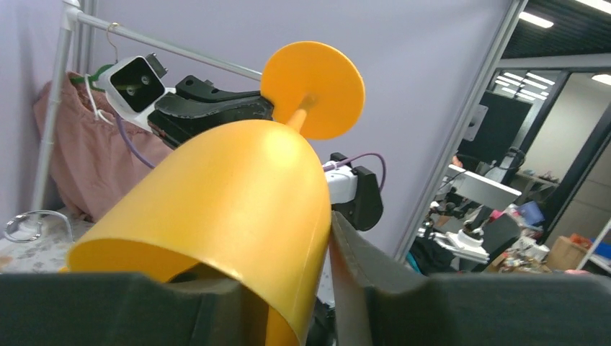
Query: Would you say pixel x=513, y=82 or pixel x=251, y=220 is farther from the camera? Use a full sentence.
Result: From the camera's viewpoint, the farther of pixel x=513, y=82 and pixel x=251, y=220 is pixel x=513, y=82.
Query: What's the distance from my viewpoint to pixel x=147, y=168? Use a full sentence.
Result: The estimated depth of pixel x=147, y=168 from the camera is 0.70 metres.
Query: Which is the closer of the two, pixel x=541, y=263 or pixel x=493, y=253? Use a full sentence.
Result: Of pixel x=493, y=253 and pixel x=541, y=263, the one nearer the lens is pixel x=493, y=253.
